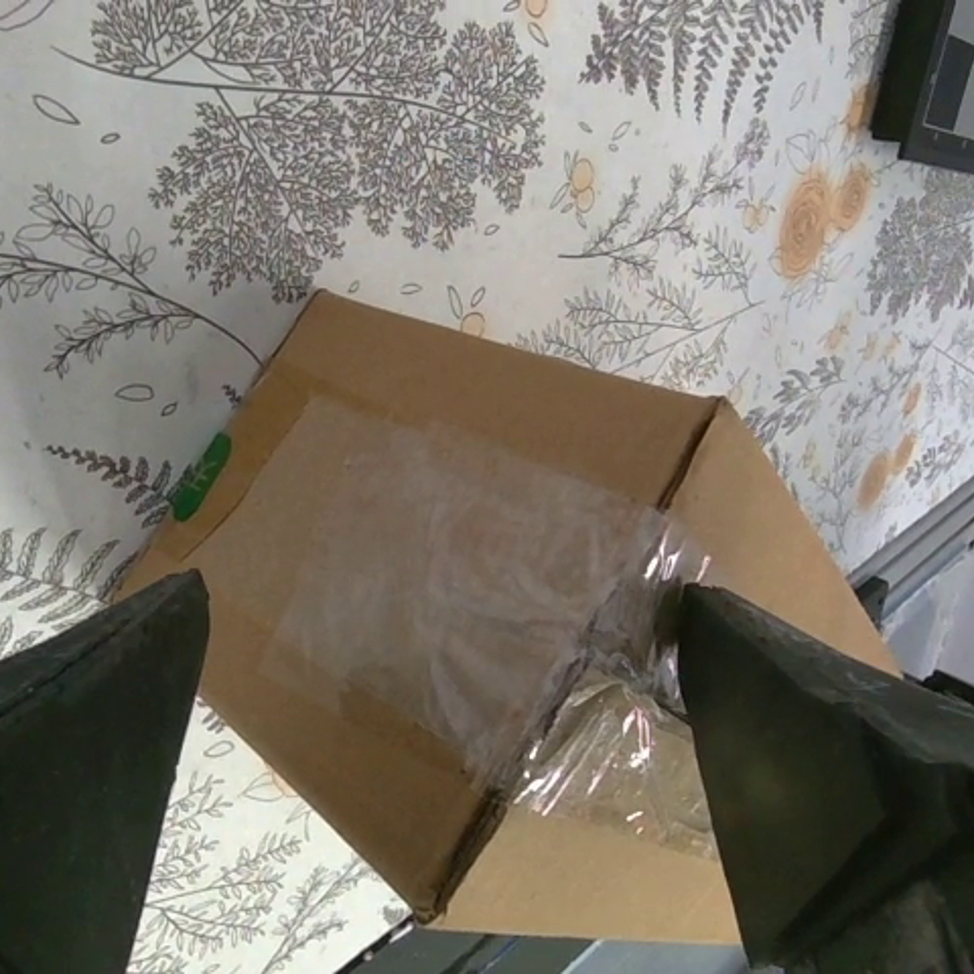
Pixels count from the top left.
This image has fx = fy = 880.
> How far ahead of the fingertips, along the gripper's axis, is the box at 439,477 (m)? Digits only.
0.029
